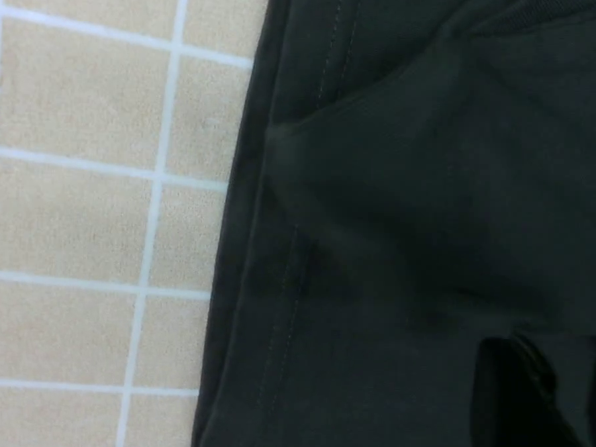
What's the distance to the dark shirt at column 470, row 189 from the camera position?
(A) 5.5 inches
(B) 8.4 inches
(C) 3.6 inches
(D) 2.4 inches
B
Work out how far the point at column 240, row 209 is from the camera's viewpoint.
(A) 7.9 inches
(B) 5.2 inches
A
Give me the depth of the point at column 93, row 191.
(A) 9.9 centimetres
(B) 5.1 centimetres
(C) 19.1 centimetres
C
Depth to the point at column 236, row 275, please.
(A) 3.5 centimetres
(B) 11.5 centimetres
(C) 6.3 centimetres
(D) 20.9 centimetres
D
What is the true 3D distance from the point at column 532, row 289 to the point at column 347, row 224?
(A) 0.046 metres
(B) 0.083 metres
B
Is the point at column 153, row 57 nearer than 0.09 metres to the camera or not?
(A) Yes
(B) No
B
